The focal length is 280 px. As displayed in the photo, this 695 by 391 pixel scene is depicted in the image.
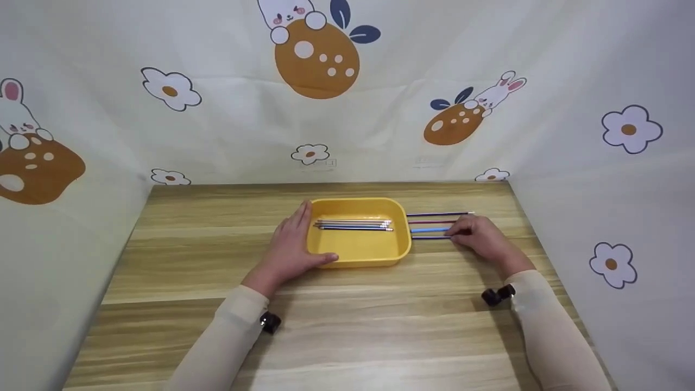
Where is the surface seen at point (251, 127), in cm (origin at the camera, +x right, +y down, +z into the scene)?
(-20.1, -13.2, 56.6)

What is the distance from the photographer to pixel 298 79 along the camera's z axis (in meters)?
0.463

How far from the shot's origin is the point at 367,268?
2.116ft

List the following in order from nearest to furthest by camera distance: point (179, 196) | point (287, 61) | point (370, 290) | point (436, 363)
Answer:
point (287, 61)
point (436, 363)
point (370, 290)
point (179, 196)

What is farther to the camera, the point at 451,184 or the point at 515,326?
the point at 451,184

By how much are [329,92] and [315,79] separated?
1.26 inches

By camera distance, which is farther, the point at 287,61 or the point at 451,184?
the point at 451,184

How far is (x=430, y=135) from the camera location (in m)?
0.631

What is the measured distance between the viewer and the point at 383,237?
2.284 feet

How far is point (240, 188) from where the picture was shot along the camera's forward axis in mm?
780

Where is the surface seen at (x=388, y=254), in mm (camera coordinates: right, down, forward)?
(87, 142, 668)

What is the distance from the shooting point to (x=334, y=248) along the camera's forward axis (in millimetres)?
672

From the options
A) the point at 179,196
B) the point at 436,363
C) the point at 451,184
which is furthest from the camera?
the point at 451,184

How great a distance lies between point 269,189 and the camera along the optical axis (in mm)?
783

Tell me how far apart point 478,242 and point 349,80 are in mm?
444

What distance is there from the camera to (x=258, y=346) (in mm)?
544

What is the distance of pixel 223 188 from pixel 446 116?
595 mm

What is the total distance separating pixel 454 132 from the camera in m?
0.636

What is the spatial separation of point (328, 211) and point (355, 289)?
0.204 metres

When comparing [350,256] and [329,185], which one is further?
[329,185]

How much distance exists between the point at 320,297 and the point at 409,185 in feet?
1.302

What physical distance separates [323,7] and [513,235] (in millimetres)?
676

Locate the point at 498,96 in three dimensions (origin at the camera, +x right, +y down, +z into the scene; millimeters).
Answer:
(293, -192, 564)
